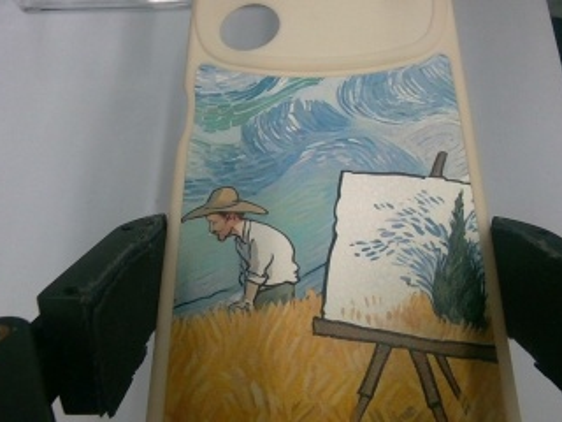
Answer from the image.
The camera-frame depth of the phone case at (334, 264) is 7.9 centimeters.
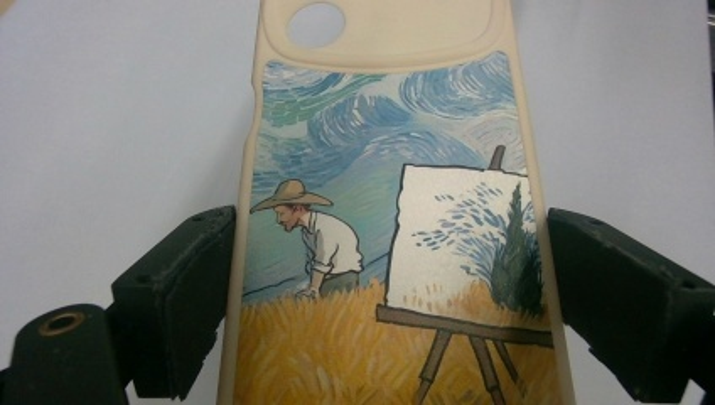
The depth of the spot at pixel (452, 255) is 7.9 centimeters.
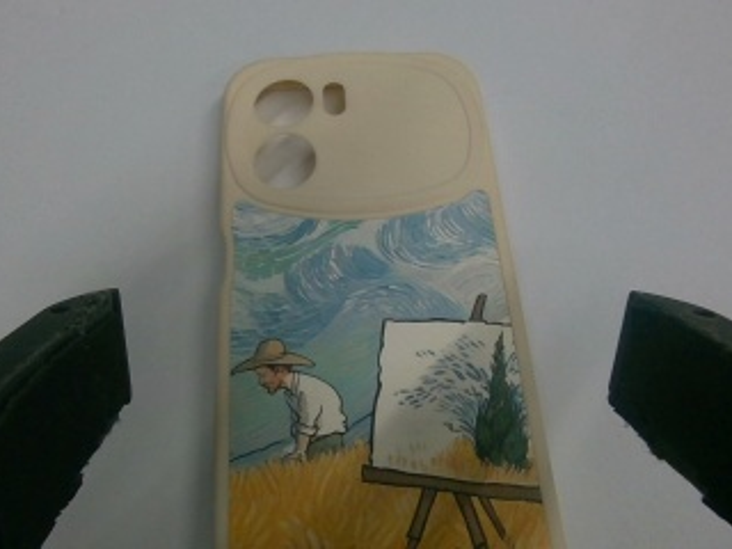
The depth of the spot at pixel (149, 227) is 15.2 centimeters.
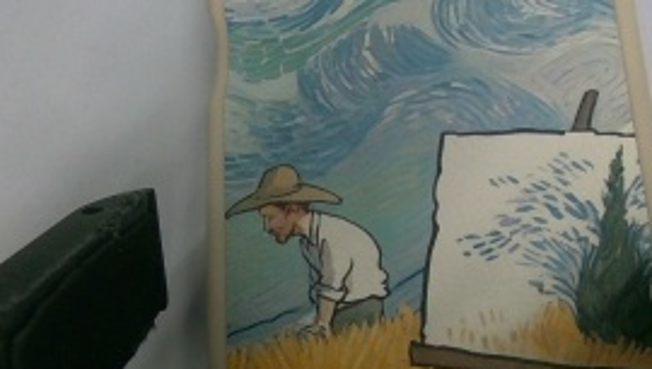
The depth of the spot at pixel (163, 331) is 11.1 centimeters.
